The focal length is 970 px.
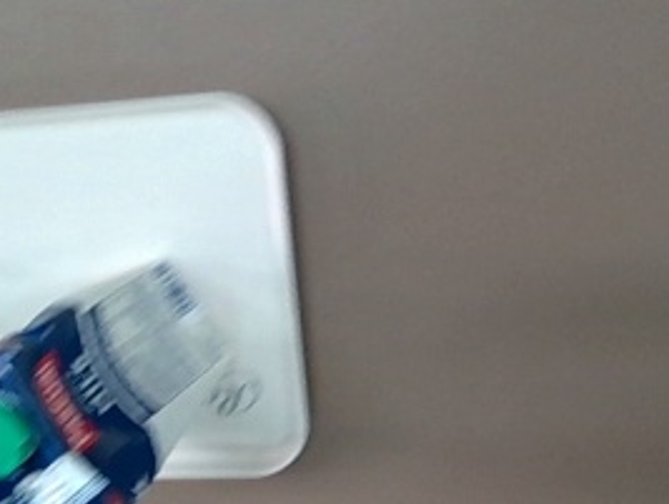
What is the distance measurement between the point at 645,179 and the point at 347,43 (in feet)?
0.556

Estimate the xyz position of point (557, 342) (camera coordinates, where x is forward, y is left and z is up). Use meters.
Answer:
(0.532, -0.123, -0.050)

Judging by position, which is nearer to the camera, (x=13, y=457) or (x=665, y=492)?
(x=13, y=457)

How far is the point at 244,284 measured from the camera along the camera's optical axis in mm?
557

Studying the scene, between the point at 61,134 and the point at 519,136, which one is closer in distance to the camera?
the point at 519,136

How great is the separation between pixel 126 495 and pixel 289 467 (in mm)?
169

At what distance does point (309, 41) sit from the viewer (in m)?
0.526

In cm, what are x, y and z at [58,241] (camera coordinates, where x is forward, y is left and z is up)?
(57.4, 16.1, 0.5)

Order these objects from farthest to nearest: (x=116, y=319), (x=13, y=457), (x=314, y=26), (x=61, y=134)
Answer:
(x=61, y=134) > (x=314, y=26) > (x=116, y=319) > (x=13, y=457)

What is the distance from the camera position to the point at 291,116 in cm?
53.6

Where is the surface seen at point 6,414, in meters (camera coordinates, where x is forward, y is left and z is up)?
(0.394, 0.135, -0.067)

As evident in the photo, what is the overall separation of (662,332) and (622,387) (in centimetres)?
3.7

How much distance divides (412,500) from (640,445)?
0.446 ft

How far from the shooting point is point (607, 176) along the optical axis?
511mm

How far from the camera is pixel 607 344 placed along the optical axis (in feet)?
1.731

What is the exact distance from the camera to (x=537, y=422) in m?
0.543

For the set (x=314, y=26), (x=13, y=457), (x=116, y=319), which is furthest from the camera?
(x=314, y=26)

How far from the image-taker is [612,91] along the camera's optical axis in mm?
503

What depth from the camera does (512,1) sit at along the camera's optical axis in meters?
0.504

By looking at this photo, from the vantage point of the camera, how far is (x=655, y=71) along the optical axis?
49.7 cm

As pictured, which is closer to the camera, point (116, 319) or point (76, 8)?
point (116, 319)

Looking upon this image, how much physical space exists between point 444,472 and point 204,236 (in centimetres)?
19.5

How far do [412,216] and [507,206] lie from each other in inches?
2.02
